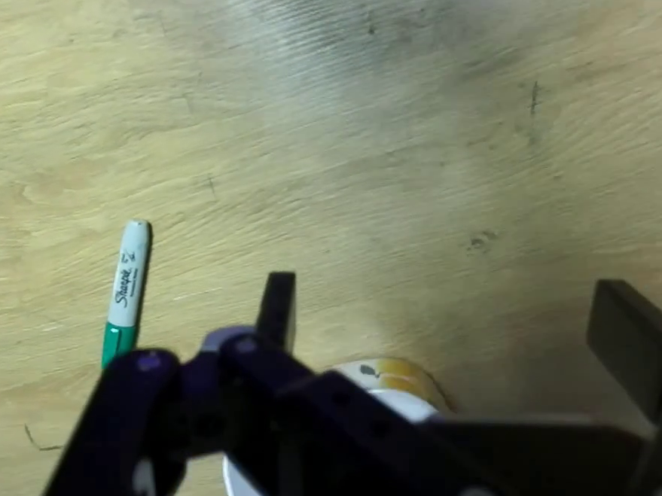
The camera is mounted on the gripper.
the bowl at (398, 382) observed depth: 389 millimetres.
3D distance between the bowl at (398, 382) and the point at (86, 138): 297 millimetres.
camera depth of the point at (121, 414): 93 millimetres.
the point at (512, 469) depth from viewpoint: 85 millimetres.
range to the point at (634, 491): 73 millimetres.
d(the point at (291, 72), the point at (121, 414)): 337 millimetres.
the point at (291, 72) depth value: 393 millimetres.
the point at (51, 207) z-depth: 438 millimetres.
